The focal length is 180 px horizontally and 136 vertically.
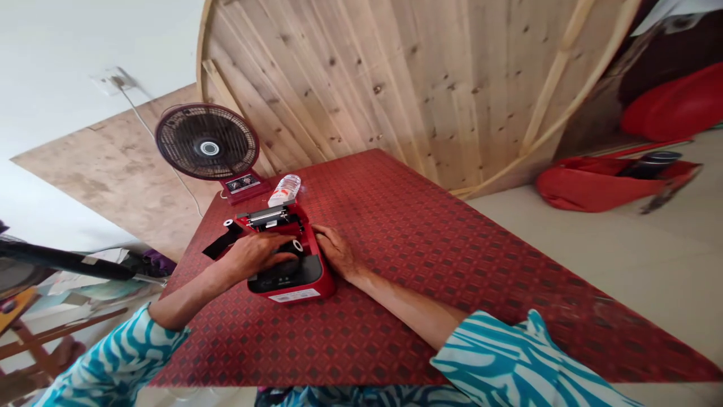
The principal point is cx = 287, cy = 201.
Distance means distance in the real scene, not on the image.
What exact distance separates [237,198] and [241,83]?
554mm

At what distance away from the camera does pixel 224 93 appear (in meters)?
0.67

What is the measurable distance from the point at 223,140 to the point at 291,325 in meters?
0.73

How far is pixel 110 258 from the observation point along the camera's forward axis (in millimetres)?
1418

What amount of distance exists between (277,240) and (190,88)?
850mm

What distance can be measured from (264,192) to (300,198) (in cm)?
15.8

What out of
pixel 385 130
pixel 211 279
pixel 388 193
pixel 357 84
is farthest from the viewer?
pixel 385 130

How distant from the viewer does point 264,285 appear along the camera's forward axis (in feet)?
0.87

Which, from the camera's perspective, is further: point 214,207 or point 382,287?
point 214,207

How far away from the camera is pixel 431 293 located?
0.894 ft

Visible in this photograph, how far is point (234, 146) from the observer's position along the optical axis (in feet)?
2.31

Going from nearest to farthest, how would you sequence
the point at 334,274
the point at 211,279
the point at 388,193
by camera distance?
the point at 211,279, the point at 334,274, the point at 388,193

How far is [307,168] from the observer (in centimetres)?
73.8

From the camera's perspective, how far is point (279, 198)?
52.5cm

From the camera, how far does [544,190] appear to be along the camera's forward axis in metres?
1.09

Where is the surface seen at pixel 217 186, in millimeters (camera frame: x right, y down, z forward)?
(-377, -107, 975)

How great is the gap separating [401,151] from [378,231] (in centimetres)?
73.7

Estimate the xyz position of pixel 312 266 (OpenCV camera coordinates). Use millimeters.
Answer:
(37, 126, 267)

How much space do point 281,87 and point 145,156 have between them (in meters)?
0.71

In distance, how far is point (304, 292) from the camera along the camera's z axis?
10.53 inches

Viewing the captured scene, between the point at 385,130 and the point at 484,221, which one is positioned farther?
the point at 385,130

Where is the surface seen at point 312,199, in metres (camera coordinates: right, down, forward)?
(0.075, -0.010, 0.555)

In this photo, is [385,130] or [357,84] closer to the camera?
[357,84]
